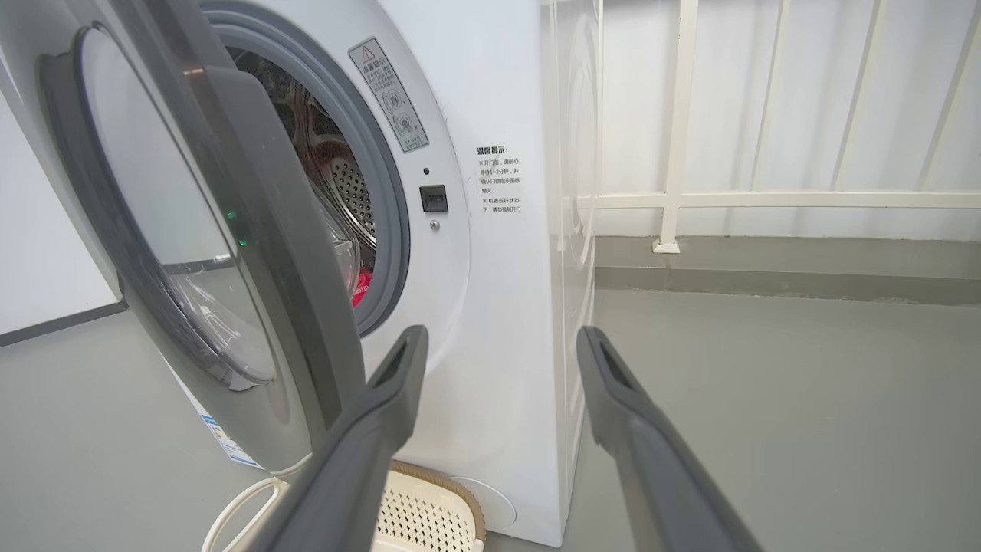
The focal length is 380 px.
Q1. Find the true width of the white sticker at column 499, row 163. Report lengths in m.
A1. 0.032 meters or so.

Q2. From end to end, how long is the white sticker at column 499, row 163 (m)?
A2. Around 0.048 meters long.

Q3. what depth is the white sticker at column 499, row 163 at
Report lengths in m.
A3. 0.267 meters, roughly.

